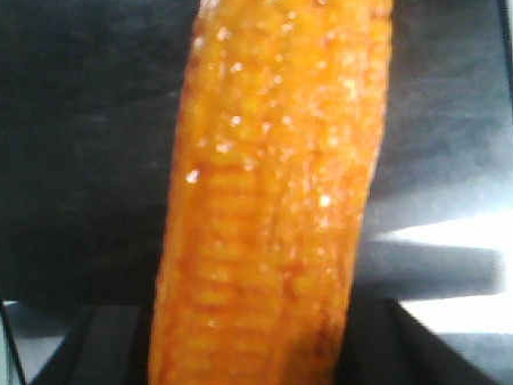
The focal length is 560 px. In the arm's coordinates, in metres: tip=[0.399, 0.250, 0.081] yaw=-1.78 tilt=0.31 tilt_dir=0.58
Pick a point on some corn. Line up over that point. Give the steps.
Corn: at (280, 130)
Where the gripper would land: (239, 347)
Gap right in the picture ≈ 0.012 m
Gap up in the picture ≈ 0.045 m
Picture right, in the arm's axes = (cos(yaw), sin(yaw)) = (cos(-1.78), sin(-1.78)) = (-0.208, -0.978)
Picture up, in the arm's axes = (-sin(yaw), cos(yaw)) = (0.978, -0.208)
Move = gap right × picture right + gap up × picture up = 0.012 × (-0.208, -0.978) + 0.045 × (0.978, -0.208) = (0.042, -0.021) m
Target = tip + move = (0.399, 0.250) + (0.042, -0.021) = (0.441, 0.229) m
Distance to move = √(0.042² + (-0.021)²) = 0.047 m
Lined up before the move (within 0.02 m)? 0.047 ≥ 0.02, so no
